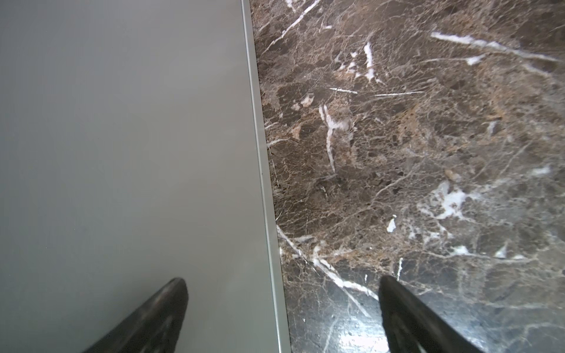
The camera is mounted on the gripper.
**So which is further, the spot at pixel (336, 187) or the spot at pixel (398, 246)?**
The spot at pixel (336, 187)

**So which is further, the spot at pixel (350, 106) or the spot at pixel (496, 258)?**
The spot at pixel (350, 106)

**depth of the spot at pixel (499, 64)**
15.8 cm

**For this image, determine the depth of the spot at pixel (334, 137).**
20.7 cm

**From where this photo was taken, how far away is the spot at pixel (363, 147)?**
19.3 cm

**How far apart, point to point, are the spot at pixel (499, 64) and the spot at pixel (336, 187)?**
15.7 cm

